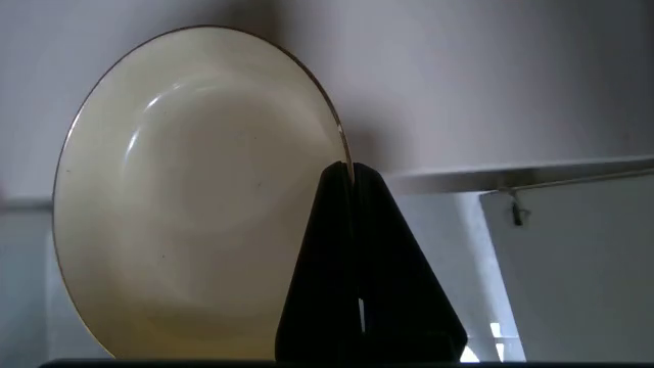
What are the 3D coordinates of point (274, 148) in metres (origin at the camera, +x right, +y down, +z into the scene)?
(-0.026, -0.018, 0.170)

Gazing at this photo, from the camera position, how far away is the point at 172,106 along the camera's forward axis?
6.97 inches

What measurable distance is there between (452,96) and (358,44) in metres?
0.062

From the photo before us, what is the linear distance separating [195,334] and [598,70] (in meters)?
0.243

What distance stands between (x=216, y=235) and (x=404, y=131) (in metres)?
0.117

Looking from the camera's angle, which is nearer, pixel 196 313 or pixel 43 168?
pixel 196 313

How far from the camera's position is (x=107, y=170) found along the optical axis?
0.584 ft

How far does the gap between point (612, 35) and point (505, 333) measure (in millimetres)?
494

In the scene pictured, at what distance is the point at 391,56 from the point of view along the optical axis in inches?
7.54

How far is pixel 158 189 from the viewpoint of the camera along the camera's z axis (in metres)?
0.181

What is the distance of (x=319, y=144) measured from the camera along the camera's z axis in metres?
0.162

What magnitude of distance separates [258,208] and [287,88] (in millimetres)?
63

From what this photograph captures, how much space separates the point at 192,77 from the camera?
171 millimetres

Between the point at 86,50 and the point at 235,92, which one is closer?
the point at 235,92

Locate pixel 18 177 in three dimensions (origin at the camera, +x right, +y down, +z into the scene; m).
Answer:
(-0.220, -0.004, 0.238)

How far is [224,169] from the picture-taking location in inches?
6.96

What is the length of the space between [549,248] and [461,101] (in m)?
0.196

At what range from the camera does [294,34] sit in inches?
8.04

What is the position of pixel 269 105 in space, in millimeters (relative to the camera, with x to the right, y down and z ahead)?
(-29, -39, 168)

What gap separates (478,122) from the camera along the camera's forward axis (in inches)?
6.96
